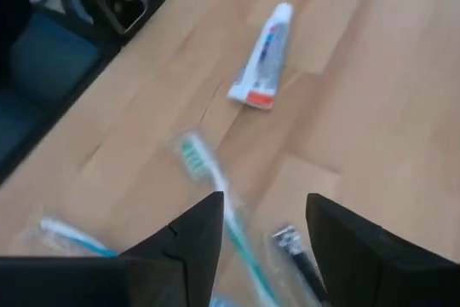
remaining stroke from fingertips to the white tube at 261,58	14.9 cm.
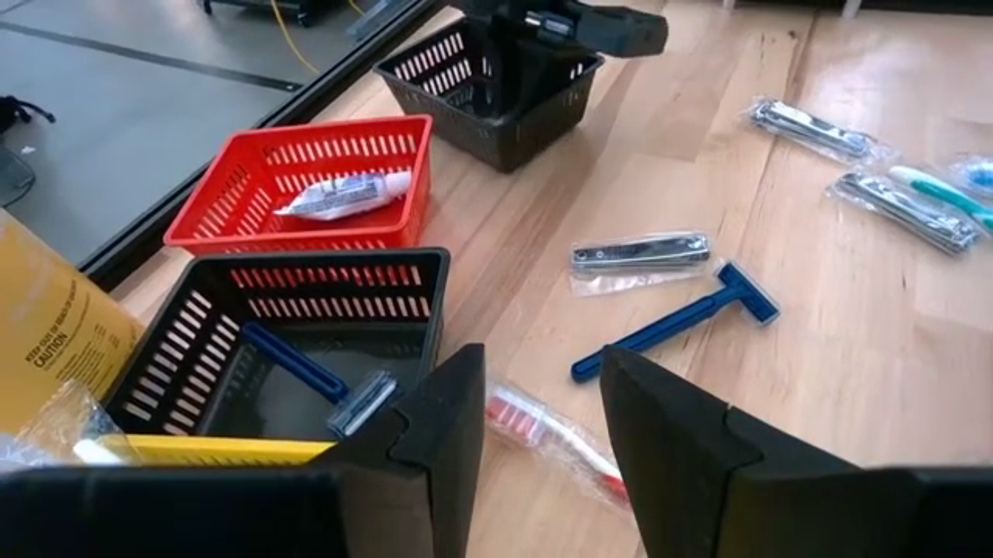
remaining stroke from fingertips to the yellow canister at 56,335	11.4 cm.
